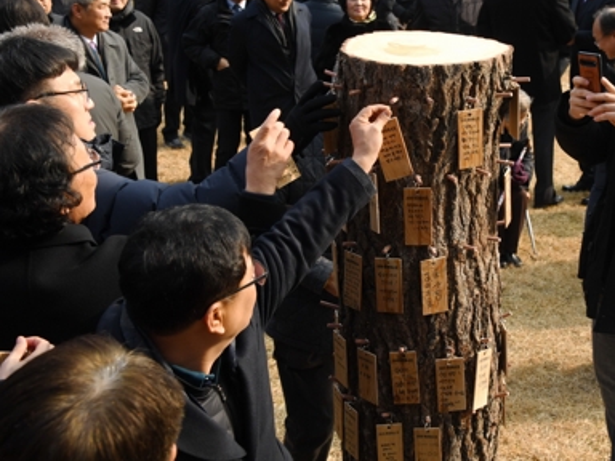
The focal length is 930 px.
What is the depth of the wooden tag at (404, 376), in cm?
302.6
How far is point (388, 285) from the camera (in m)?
2.949
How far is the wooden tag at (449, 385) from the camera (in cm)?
304.7
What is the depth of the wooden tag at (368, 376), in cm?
306.6
